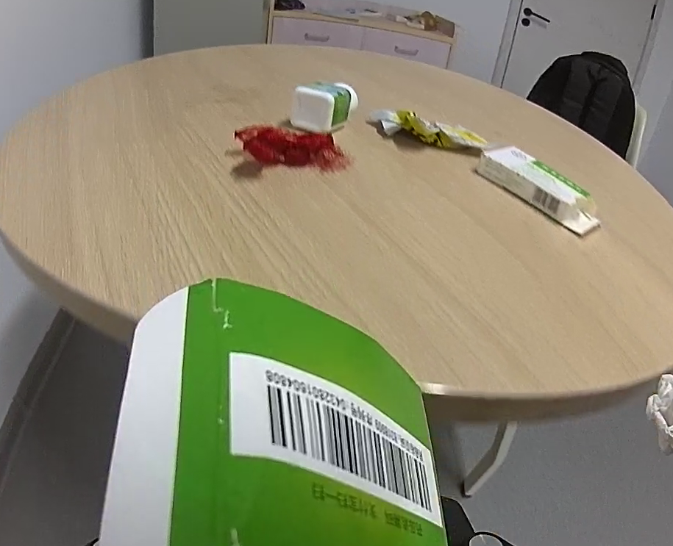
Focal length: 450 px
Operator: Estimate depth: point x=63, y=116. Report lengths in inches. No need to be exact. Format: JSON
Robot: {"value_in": 16}
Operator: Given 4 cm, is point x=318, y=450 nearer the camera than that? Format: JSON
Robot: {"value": false}
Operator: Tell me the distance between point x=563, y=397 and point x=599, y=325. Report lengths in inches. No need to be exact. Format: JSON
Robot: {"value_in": 3}
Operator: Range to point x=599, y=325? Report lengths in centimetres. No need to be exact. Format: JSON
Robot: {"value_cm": 24}
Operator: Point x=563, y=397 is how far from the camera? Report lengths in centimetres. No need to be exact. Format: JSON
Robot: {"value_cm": 19}
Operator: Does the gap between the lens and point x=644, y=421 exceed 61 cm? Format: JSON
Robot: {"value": true}
